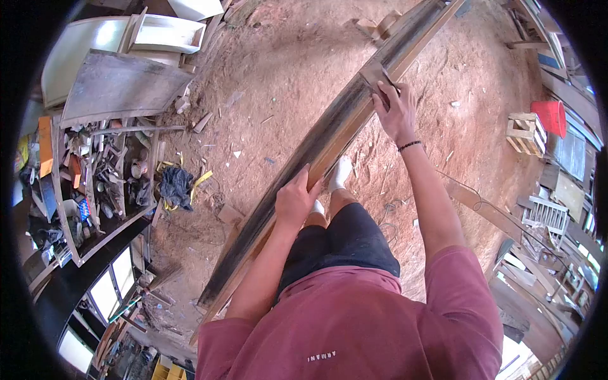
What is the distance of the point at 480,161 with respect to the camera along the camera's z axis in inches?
49.50

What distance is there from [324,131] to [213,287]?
0.72m

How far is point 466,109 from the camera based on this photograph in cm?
111.9

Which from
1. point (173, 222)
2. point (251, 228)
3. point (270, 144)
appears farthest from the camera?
point (173, 222)

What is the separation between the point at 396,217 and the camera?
1386mm

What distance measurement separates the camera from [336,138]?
0.45m

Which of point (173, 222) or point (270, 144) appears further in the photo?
point (173, 222)

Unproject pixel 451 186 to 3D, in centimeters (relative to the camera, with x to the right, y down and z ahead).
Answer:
(112.4, -7.5, 127.8)

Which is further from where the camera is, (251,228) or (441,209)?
(251,228)

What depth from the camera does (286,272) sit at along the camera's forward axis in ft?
1.92

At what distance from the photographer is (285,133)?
1184mm

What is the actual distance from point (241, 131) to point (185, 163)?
20.11 inches

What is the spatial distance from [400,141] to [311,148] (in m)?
0.24

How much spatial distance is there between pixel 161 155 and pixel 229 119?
0.62 m

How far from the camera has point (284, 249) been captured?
1.423ft

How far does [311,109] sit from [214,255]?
4.557 feet

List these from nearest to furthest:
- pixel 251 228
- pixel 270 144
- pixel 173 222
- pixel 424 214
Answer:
pixel 424 214
pixel 251 228
pixel 270 144
pixel 173 222

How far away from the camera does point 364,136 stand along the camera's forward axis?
1.22 m

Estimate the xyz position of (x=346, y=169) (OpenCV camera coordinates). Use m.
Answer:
(0.221, -0.169, 1.237)

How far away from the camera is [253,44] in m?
0.96

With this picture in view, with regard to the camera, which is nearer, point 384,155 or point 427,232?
point 427,232

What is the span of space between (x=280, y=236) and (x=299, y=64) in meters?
1.11

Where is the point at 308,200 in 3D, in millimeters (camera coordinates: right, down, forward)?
(-9, 10, 456)
